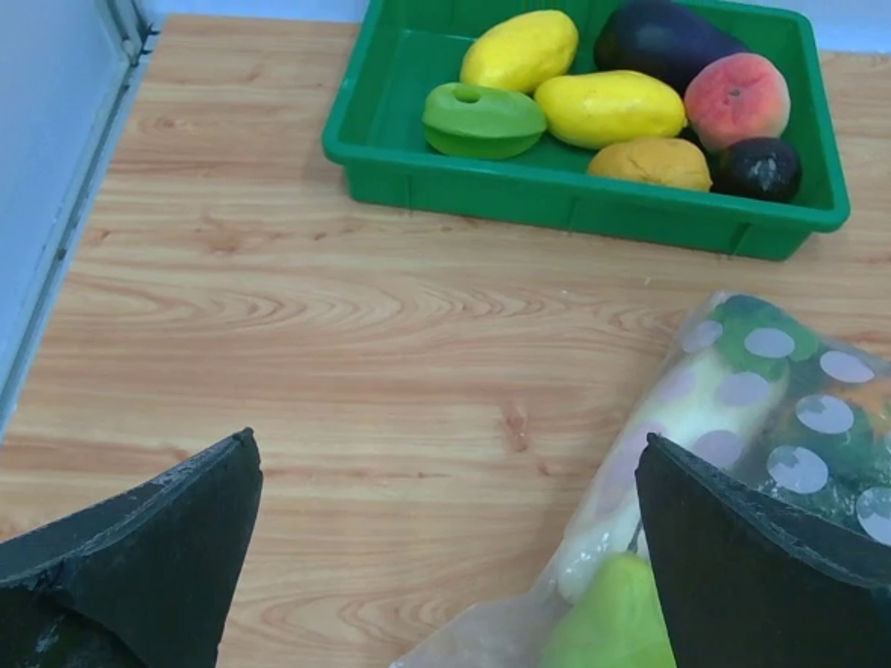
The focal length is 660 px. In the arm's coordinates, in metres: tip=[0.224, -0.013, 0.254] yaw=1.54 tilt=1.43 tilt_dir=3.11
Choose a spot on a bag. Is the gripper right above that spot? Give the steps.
Bag: pixel (832, 441)
Spot straight below the gripper: (440, 623)
Gap right in the picture ≈ 0.184 m
Gap up in the picture ≈ 0.070 m
Picture right, in the arm's axes = (cos(yaw), sin(yaw)) = (cos(1.54), sin(1.54)) = (0.031, 1.000)
Picture up, in the arm's axes = (-sin(yaw), cos(yaw)) = (-1.000, 0.031)
Move = gap right × picture right + gap up × picture up = 0.184 × (0.031, 1.000) + 0.070 × (-1.000, 0.031) = (-0.064, 0.186) m
Goal = tip + move = (0.224, -0.013) + (-0.064, 0.186) = (0.160, 0.173) m
Distance to move = √((-0.064)² + 0.186²) = 0.197 m
Lined up (within 0.02 m)? 0.197 ≥ 0.02, so no
